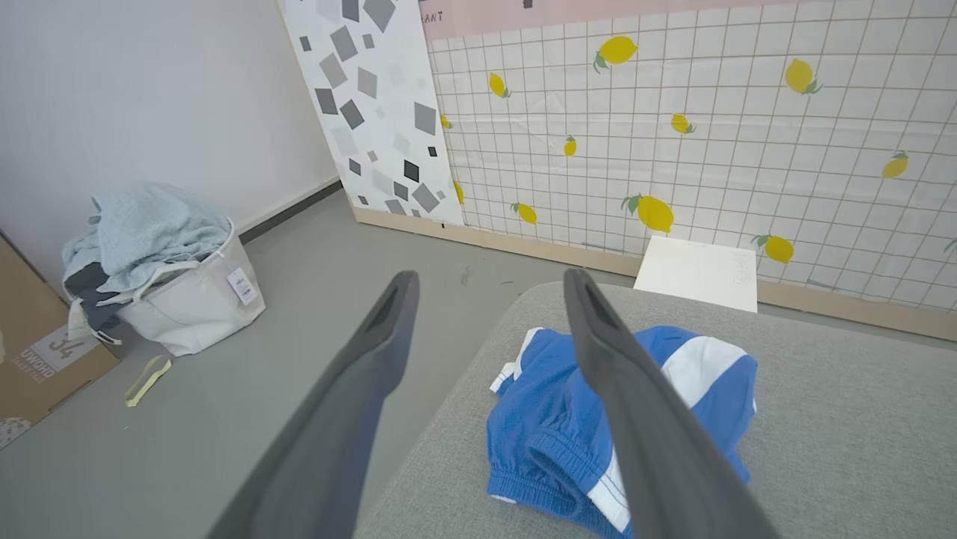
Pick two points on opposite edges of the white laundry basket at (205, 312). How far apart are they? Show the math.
True span ≈ 22.9 cm
Edge pixels: (178, 275), (225, 338)
Span in pixels = √((225 - 178)² + (338 - 275)²) = 79 px
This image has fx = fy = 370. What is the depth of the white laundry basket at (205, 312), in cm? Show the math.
Distance = focal length × true span / span in pixels = 370 × 22.9 / 79 = 107.3 cm
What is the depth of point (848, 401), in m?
0.290
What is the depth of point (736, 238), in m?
0.816
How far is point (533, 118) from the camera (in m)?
0.906
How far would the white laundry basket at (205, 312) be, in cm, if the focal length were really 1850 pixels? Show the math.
Distance = focal length × true span / span in pixels = 1850 × 22.9 / 79 = 536.3 cm
